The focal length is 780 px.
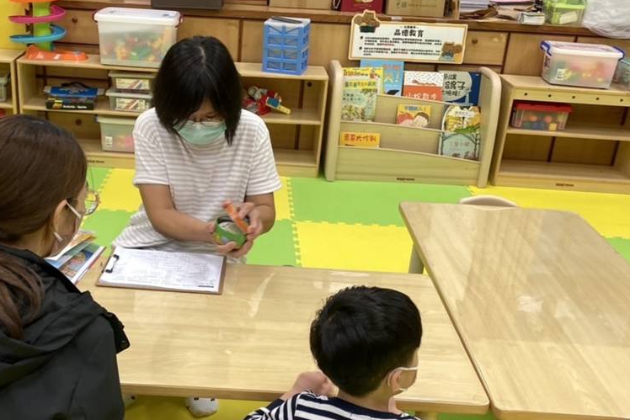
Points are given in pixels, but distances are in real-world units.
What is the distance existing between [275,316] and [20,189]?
0.96 meters

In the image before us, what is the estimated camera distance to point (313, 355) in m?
1.70

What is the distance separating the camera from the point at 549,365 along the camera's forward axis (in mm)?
2001

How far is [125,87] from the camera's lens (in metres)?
4.84

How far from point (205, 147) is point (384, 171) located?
2837 mm

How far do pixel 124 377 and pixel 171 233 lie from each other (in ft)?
2.48

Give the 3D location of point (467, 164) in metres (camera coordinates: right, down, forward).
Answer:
(0.98, -0.29, 5.20)

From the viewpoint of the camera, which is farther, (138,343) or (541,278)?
(541,278)

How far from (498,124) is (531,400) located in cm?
360

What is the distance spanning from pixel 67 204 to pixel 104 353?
0.30 metres

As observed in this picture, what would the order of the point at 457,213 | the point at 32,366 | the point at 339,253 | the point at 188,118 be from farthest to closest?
the point at 339,253
the point at 457,213
the point at 188,118
the point at 32,366

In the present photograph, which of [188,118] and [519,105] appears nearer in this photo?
[188,118]

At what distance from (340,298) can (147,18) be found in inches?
132

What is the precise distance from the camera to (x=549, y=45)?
200 inches

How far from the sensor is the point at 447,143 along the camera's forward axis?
5.21 meters

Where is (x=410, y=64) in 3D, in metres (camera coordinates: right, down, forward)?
(0.62, -0.95, 5.24)

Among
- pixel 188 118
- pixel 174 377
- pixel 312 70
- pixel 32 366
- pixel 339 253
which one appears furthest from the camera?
pixel 312 70

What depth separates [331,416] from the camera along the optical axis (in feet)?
5.30

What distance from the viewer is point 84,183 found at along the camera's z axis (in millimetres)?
1419

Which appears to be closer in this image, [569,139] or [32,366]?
[32,366]

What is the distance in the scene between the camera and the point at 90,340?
1.22 m

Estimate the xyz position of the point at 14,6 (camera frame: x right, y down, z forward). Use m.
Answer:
(-1.88, -1.28, 4.79)

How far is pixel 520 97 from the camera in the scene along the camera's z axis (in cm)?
504
